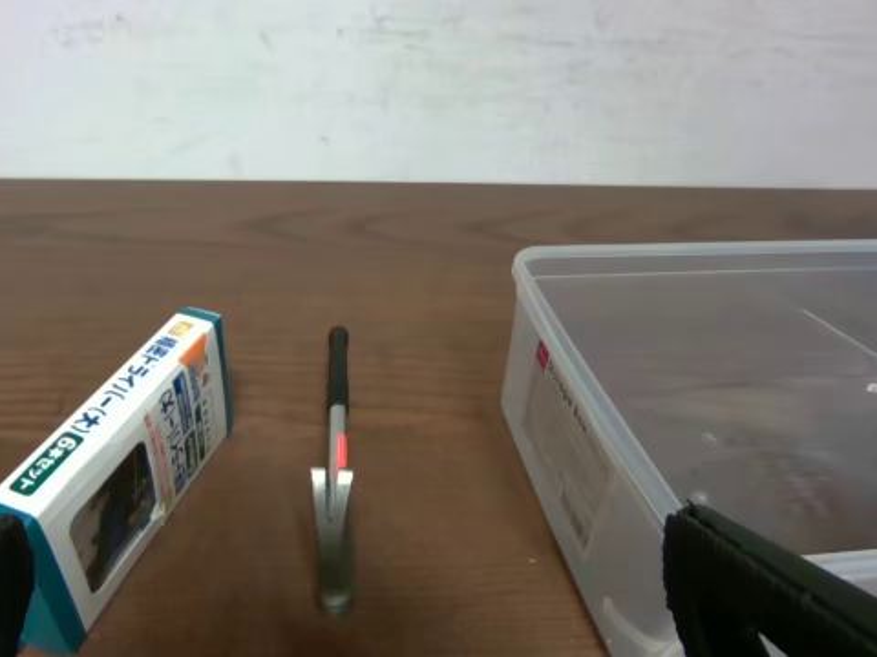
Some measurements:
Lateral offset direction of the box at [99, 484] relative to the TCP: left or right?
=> left
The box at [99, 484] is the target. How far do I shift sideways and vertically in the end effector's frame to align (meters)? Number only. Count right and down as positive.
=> (-0.099, 0.075)
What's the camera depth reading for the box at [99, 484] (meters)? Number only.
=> 0.218
